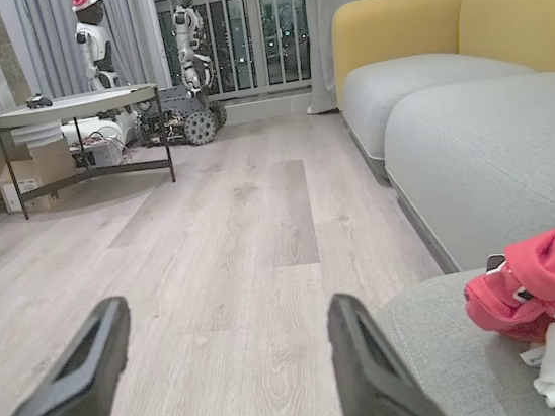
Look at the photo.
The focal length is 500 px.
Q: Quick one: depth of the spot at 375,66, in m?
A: I'd estimate 2.552 m.
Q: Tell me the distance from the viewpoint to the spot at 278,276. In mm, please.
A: The camera is 1343 mm from the spot at 278,276.
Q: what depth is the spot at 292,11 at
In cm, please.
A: It's about 377.9 cm away.
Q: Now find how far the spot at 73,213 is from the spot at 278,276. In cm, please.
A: approx 124.8 cm
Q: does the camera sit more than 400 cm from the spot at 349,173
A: no
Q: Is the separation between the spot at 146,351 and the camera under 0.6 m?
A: no
